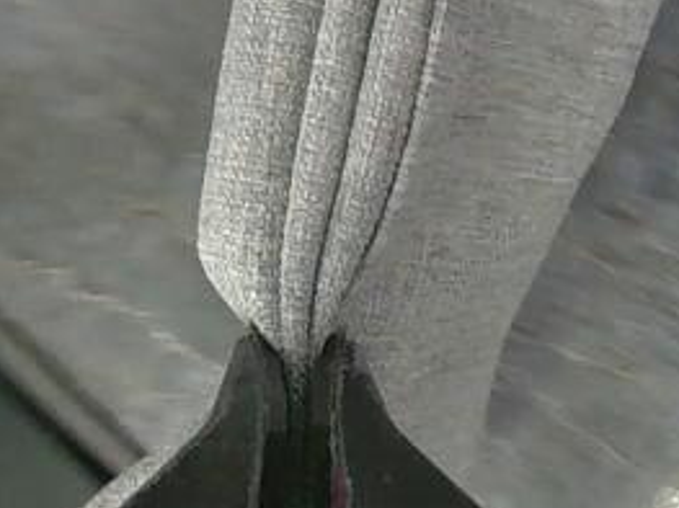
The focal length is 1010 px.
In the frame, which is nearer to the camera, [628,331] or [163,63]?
[628,331]

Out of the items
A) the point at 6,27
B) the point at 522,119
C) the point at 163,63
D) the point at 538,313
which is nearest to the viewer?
the point at 522,119

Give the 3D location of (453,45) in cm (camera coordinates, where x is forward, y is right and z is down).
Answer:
(13.9, 1.6, -2.9)

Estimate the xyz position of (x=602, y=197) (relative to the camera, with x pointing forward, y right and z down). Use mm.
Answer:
(214, 56, -12)

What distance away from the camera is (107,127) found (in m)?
0.27

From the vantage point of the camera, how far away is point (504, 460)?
0.24m

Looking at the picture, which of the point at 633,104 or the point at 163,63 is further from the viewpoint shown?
the point at 163,63

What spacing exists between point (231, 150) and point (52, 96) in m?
0.16

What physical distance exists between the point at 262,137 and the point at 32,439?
0.21m

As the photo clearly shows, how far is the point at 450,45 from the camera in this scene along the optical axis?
138 mm

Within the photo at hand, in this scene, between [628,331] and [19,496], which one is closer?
[628,331]

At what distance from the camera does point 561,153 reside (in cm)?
16.3

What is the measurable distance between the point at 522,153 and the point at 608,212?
65 mm

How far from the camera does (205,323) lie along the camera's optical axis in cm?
27.2

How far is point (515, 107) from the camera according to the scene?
0.15m

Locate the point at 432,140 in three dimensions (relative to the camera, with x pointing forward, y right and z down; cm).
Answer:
(14.1, 1.3, -1.6)

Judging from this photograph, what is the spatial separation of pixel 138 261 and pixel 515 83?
0.15 metres

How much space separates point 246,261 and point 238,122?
0.73 inches

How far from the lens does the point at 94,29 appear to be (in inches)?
10.34

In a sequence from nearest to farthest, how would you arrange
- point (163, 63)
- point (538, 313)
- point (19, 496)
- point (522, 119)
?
1. point (522, 119)
2. point (538, 313)
3. point (163, 63)
4. point (19, 496)

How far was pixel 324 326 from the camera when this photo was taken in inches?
5.41

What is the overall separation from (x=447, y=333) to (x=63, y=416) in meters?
0.18

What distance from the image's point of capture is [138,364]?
0.29 meters
